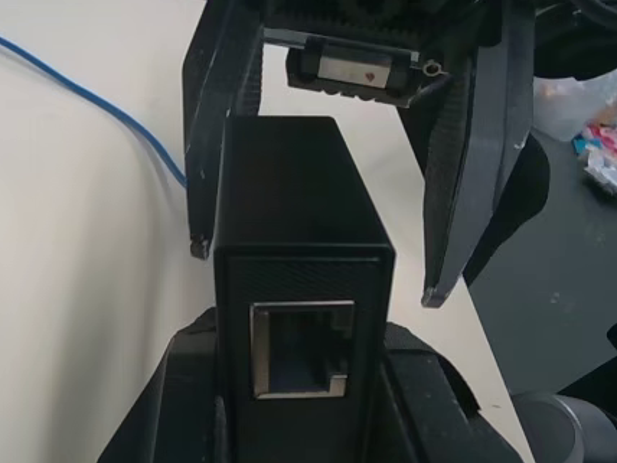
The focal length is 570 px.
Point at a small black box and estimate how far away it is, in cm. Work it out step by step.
Location: (304, 251)
Endpoints: (219, 338), (381, 338)
Apparent size = 381 − 219 = 162 px
True size ≈ 2.0 cm
Depth = focal length × true size ÷ apparent size = 570 × 2.0 ÷ 162 = 7.0 cm
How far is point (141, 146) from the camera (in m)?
0.355
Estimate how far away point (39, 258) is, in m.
0.271
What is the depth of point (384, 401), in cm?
7.2
